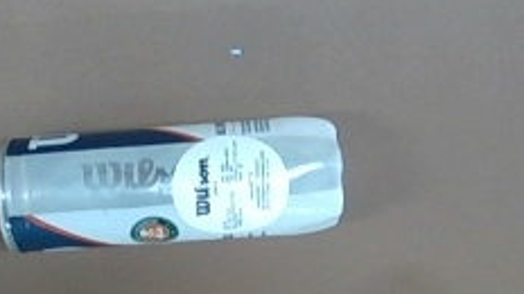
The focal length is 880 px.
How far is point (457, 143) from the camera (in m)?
0.59
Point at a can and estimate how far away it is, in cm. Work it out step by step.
Pixel: (260, 175)
Endpoints: (165, 127), (173, 240)
Span in the image = sqrt((173 - 165)^2 + (240 - 127)^2) = 113 px
Real span ≈ 7.0 cm
Depth = focal length * real span / span in the image = 880 * 7.0 / 113 = 54.5 cm
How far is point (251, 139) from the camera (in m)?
0.54
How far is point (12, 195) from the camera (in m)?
0.53
